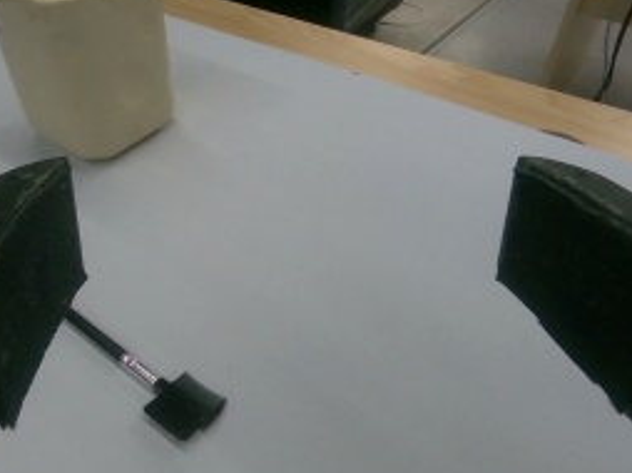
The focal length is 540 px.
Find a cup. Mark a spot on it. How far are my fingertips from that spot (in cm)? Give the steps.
Where the fingertips would meet: pixel (295, 232), depth ≈ 11.2 cm
Cup: pixel (73, 1), depth ≈ 27.6 cm
Forward = object depth - fingertip depth = 27.6 - 11.2 = 16.4 cm
Right of the fingertips ≈ -10.1 cm
Down from the fingertips ≈ -10.9 cm
Total distance = sqrt(forward^2 + right^2 + down^2) = sqrt(16.4^2 + (-10.1)^2 + (-10.9)^2) = 22.1 cm
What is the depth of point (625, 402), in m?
0.076
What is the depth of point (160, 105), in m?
0.356
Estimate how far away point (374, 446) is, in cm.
20.7
